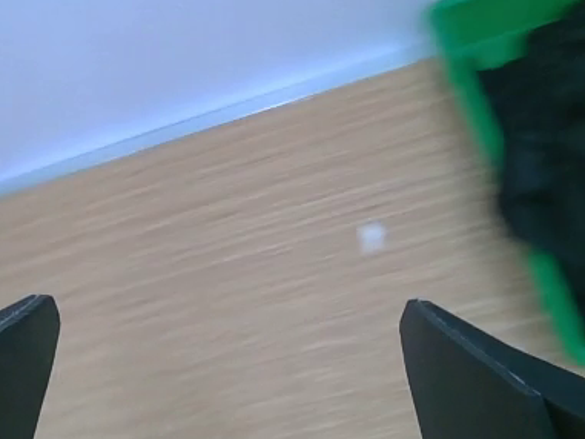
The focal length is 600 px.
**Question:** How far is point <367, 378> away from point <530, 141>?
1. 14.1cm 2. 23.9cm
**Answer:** 2

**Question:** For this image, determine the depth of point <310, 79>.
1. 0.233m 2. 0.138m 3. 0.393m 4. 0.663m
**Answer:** 4

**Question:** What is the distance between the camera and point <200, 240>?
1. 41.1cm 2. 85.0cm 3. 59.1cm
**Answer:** 3

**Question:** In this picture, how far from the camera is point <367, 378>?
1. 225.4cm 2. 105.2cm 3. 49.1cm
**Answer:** 3

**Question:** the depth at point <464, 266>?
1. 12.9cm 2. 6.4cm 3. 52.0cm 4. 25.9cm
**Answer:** 3

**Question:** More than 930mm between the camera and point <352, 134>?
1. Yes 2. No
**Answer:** 2

